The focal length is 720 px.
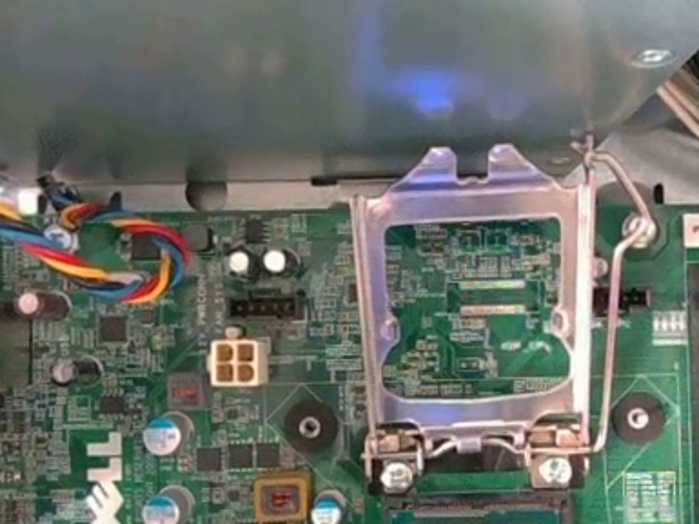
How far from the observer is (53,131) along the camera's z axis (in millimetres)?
138

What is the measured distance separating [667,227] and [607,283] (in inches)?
0.86

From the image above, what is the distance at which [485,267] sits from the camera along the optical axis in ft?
0.54

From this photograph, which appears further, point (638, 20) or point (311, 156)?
point (311, 156)

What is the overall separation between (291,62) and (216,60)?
10 millimetres

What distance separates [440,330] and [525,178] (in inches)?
1.70

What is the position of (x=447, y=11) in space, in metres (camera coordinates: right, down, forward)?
(0.012, -0.030, 0.086)

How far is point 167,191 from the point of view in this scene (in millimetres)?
182

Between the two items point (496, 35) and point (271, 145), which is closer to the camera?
point (496, 35)

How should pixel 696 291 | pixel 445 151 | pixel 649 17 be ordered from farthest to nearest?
1. pixel 696 291
2. pixel 445 151
3. pixel 649 17

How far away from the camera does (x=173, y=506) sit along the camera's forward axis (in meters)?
0.16

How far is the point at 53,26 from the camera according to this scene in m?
0.09

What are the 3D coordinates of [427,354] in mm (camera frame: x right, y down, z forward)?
(18, 21, 164)

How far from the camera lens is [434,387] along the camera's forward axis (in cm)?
16.3

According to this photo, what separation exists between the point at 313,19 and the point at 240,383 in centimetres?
8.7

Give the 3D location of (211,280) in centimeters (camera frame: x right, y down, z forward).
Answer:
(-3.1, 0.4, 16.9)

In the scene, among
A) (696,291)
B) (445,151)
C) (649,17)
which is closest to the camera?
(649,17)

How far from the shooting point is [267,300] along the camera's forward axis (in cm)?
16.1

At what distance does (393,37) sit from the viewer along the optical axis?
0.09 metres

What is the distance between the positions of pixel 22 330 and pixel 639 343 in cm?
14.0

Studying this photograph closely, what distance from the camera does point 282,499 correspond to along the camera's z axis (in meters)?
0.16

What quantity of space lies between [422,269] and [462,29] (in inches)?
3.17
